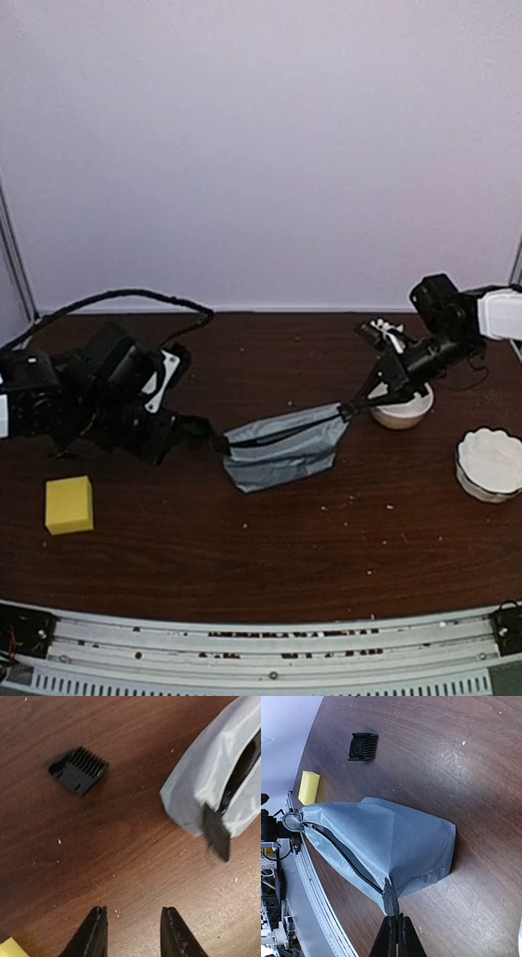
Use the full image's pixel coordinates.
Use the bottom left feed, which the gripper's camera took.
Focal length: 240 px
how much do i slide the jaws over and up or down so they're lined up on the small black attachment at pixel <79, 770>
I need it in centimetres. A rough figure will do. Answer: left 6 and up 1
